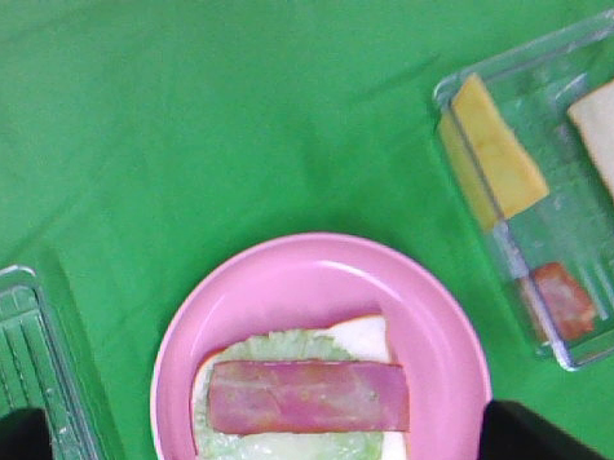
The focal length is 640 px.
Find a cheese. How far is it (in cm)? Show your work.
Position in the image: (480, 135)
Endpoints: (454, 99), (519, 212)
Span in the image = √((519 − 454)² + (212 − 99)²) = 130 px
True span ≈ 8.0 cm
Depth = focal length × true span / span in the image = 640 × 8.0 / 130 = 39.4 cm
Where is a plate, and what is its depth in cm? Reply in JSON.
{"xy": [313, 278], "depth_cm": 42.5}
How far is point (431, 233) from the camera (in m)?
0.44
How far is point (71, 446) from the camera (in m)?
0.41
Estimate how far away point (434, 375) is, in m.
0.42
